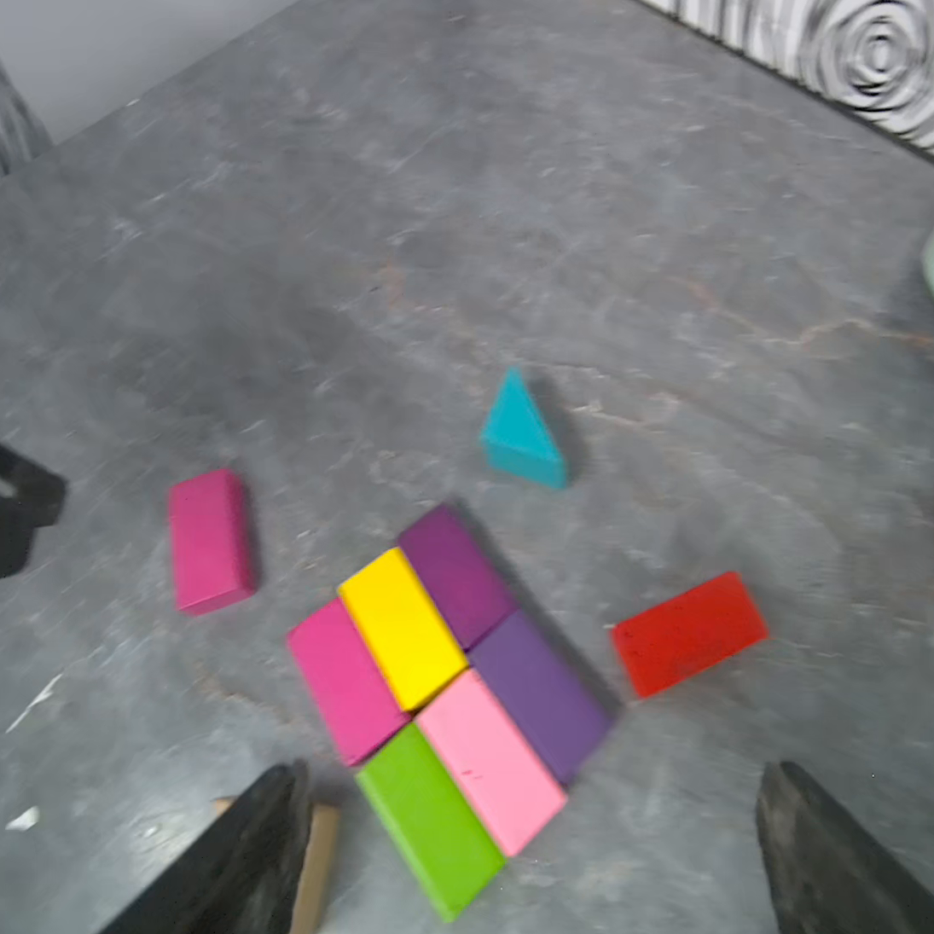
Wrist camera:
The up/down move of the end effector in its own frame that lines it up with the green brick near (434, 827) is 125 millimetres down.
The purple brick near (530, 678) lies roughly 147 millimetres from the fingertips.
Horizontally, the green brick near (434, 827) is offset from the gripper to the left.
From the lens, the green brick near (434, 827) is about 219 millimetres away.
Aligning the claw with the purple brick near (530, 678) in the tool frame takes 3 millimetres left and 92 millimetres down.
